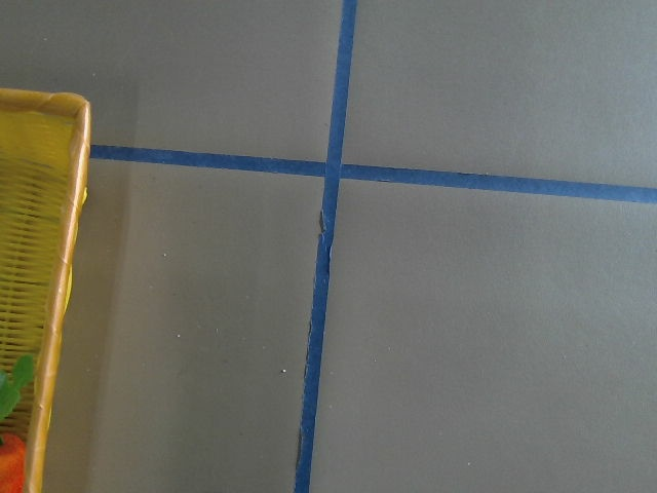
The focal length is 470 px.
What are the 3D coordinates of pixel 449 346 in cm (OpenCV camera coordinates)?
(8.1, 6.9, 32.4)

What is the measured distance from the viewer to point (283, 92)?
33.7 cm

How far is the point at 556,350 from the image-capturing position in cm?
31.9

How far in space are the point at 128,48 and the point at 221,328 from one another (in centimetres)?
21.4

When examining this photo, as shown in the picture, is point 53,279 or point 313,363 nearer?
point 53,279

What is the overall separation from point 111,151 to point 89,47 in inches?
3.15

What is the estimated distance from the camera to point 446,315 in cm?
32.5

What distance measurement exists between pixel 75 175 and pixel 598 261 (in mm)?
336

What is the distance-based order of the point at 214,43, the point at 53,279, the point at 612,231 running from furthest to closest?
the point at 214,43 → the point at 612,231 → the point at 53,279

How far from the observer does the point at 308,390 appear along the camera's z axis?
1.077 feet

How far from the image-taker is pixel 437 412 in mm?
322

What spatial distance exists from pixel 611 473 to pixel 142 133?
399 millimetres

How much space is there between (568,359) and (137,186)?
322 millimetres

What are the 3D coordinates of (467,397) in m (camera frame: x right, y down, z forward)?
(0.093, 0.104, 0.322)

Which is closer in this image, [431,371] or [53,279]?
[53,279]

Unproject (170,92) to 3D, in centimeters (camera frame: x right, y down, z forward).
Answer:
(-11.5, -11.0, 34.2)

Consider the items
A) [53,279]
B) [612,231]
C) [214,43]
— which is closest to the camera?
[53,279]

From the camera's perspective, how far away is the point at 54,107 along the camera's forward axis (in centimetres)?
27.9

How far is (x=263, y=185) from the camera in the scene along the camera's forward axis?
1.101 ft

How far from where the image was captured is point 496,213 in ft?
1.066

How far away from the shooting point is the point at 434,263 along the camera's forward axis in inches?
12.85

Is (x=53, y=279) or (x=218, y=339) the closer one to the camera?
(x=53, y=279)

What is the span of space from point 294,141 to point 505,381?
0.220m
